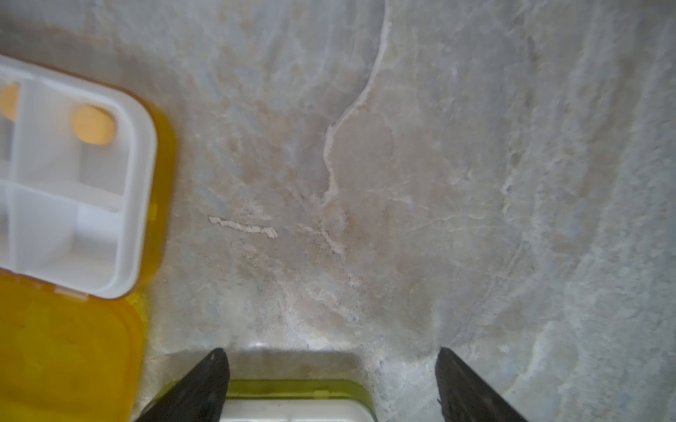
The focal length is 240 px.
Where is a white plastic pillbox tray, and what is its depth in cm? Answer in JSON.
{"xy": [74, 186], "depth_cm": 9.3}
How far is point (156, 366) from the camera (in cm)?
10.7
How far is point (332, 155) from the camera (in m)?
0.09
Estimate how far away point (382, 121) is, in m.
0.09
